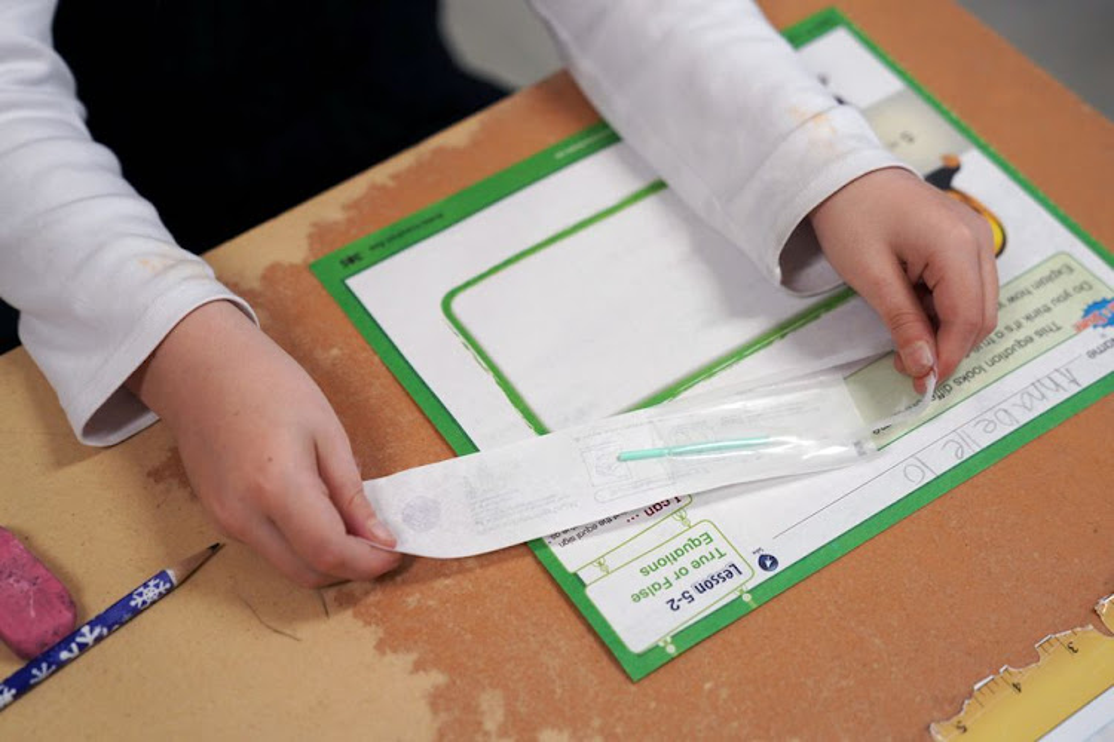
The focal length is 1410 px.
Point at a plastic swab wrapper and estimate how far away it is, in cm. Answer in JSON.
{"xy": [627, 463], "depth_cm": 46.4}
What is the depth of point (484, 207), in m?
0.526
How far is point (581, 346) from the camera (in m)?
0.491
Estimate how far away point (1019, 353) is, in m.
0.494
